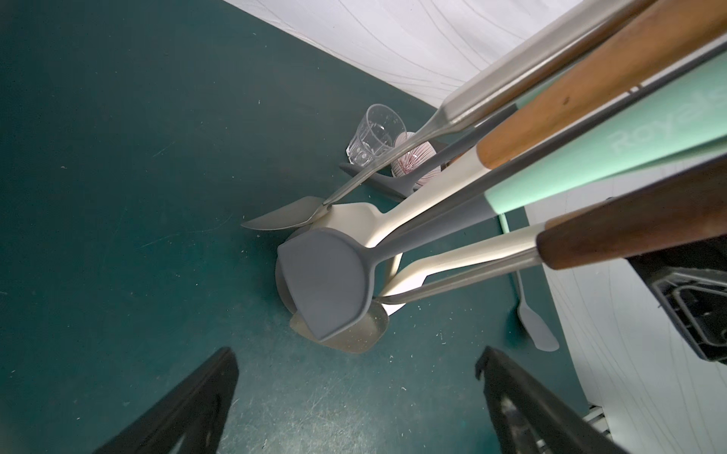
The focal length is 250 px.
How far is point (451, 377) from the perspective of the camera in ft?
1.39

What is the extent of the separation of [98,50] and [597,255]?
0.53 meters

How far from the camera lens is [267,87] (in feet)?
1.43

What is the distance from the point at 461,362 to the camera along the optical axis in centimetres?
44.4

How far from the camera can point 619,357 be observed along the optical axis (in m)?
0.59

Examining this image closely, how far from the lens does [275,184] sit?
0.38m

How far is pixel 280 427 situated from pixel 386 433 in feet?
0.48

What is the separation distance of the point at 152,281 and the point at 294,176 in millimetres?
217

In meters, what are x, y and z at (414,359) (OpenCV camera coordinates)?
(0.088, 0.208, 0.401)

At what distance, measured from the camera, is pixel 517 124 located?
0.10 meters

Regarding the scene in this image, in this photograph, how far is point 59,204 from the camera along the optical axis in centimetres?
25.7

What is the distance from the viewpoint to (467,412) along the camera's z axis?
0.42 meters

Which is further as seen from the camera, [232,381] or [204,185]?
[204,185]

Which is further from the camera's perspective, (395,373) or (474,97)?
(395,373)

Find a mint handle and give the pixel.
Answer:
[326,283]

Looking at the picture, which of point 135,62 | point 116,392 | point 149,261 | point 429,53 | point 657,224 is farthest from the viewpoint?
point 429,53

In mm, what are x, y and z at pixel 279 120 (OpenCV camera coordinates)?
(-133, -155, 426)

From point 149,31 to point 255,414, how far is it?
49.8 cm
